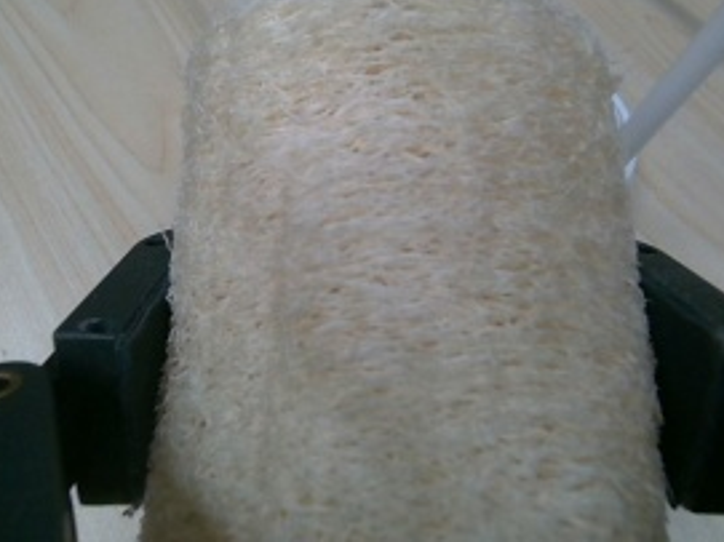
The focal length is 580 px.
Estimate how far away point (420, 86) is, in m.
0.067
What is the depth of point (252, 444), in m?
0.063
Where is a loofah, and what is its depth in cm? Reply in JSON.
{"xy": [404, 273], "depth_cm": 6.2}
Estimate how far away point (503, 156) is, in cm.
6.6
